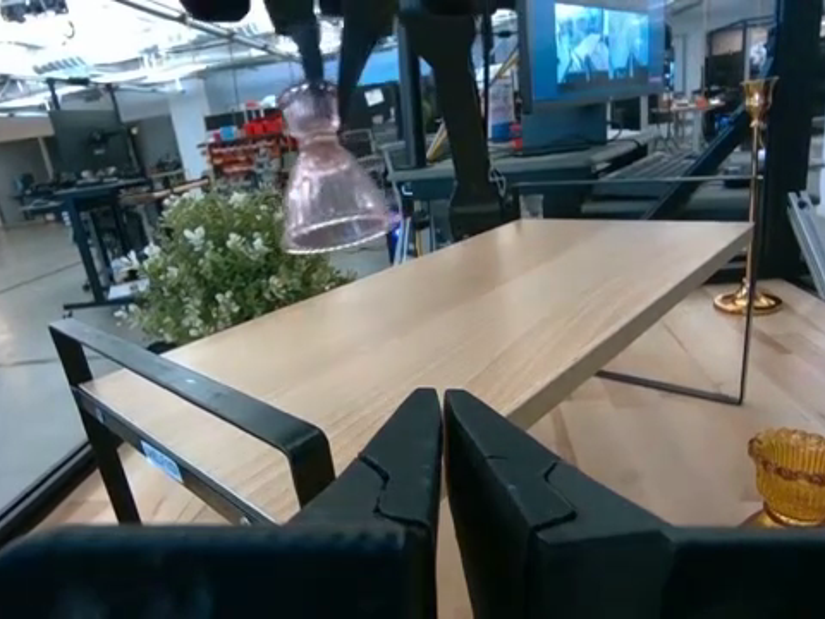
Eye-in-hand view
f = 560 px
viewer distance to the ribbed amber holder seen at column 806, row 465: 24.1 cm
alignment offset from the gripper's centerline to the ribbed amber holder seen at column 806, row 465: right by 17.2 cm and down by 8.9 cm
